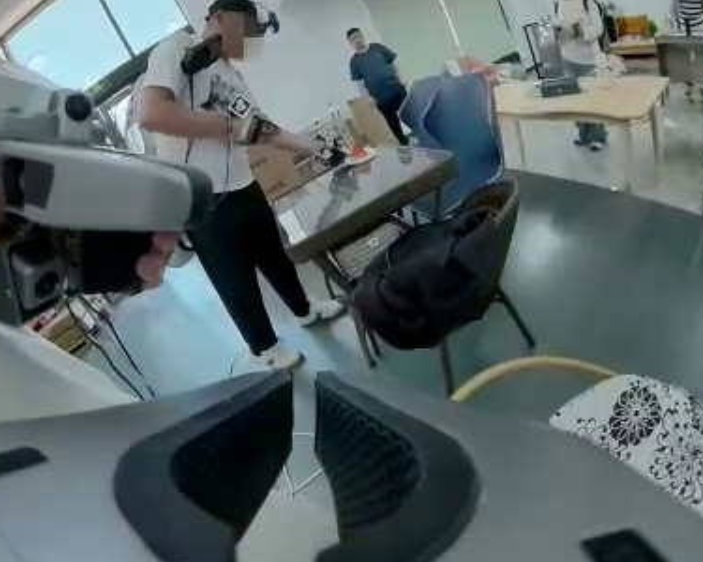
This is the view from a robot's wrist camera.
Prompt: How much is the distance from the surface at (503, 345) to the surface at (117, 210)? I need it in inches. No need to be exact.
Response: 49

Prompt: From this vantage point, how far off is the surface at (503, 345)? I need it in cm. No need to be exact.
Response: 109

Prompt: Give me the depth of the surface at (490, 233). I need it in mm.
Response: 509

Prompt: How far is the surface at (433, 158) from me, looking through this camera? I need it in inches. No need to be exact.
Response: 35

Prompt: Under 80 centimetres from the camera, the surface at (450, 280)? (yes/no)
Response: yes

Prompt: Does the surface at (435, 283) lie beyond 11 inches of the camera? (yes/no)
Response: yes

